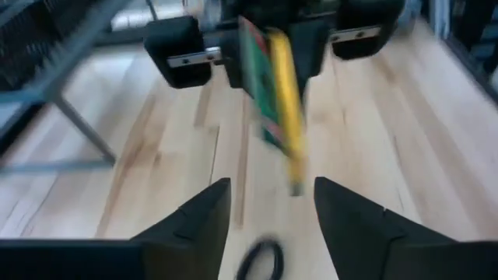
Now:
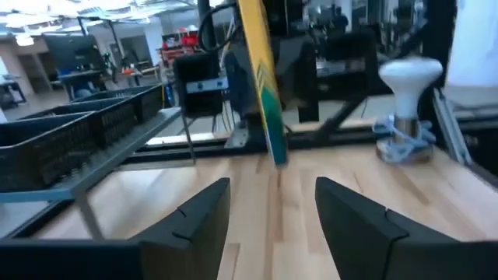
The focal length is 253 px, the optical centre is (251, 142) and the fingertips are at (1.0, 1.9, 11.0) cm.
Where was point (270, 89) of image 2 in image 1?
out of view
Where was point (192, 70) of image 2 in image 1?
out of view
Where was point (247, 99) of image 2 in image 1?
out of view
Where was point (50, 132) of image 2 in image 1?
out of view
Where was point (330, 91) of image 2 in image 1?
out of view
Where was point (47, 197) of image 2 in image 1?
[18, 98]
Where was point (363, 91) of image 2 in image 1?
out of view
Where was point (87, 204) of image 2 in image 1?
[64, 100]
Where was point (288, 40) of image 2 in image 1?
out of view
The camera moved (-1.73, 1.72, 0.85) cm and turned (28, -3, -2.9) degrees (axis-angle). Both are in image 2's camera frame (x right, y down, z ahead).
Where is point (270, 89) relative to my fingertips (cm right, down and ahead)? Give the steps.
In image 1: out of view, so can't triangulate
Estimated depth ≈ 13.3 cm
Right of the camera = (x − centre x) × depth ÷ focal length = (270 − 251) × 13.3 ÷ 253 = 1.0 cm
Down from the camera = (y − centre y) × depth ÷ focal length = (89 − 142) × 13.3 ÷ 253 = -2.8 cm
Offset = (right, down, depth) − fingertips = (1.0, -2.8, 13.3) − (1.0, 1.9, 11.0) = (0.0, -4.7, 2.3) cm
Would the fingertips close on that exact spot? no
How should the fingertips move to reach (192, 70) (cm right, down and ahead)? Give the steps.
In image 1: out of view, so can't triangulate
Estimated depth ≈ 24.0 cm
Right of the camera = (x − centre x) × depth ÷ focal length = (192 − 251) × 24.0 ÷ 253 = -5.6 cm
Down from the camera = (y − centre y) × depth ÷ focal length = (70 − 142) × 24.0 ÷ 253 = -6.8 cm
Offset = (right, down, depth) − fingertips = (-5.6, -6.8, 24.0) − (1.0, 1.9, 11.0) = (-6.6, -8.7, 13.0) cm
Would the fingertips close on that exact spot? no
